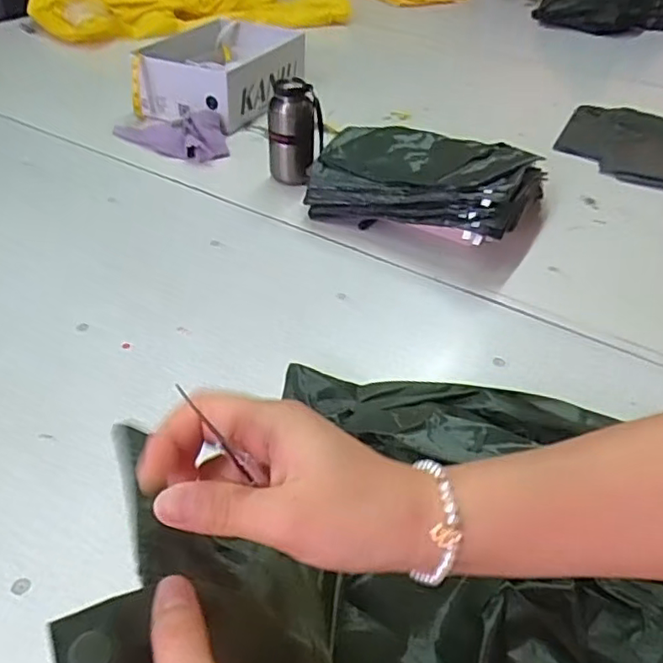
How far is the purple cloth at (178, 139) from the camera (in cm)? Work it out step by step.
Edge pixels: (112, 133), (220, 121)
Physical size parallel to the image plane ~ 20.8 cm
Apparent size = sqrt((220 - 112)**2 + (133 - 121)**2) = 109 px
Focal length ~ 610 px
Depth = focal length * physical size / apparent size = 610 * 20.8 / 109 = 116.4 cm
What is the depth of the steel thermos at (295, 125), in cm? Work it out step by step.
Edge pixels: (293, 77), (298, 185)
Physical size parallel to the image plane ~ 17.9 cm
Apparent size = sqrt((298 - 293)**2 + (185 - 77)**2) = 108 px
Depth = focal length * physical size / apparent size = 610 * 17.9 / 108 = 101.1 cm
